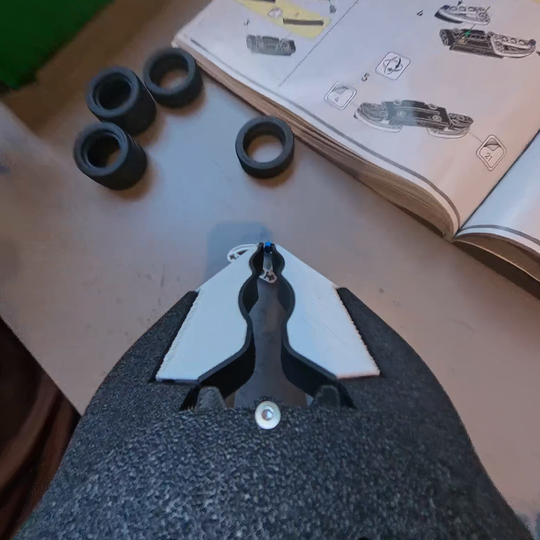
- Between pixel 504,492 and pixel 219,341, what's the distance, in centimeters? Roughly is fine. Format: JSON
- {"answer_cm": 21}
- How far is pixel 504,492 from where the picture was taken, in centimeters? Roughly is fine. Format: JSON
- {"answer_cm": 14}
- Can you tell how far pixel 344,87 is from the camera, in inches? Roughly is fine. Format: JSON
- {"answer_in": 6}
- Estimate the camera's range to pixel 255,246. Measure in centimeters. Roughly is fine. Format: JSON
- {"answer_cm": 13}
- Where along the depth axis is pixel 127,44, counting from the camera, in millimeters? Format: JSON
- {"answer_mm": 196}
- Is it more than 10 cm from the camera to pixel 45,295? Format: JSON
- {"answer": true}
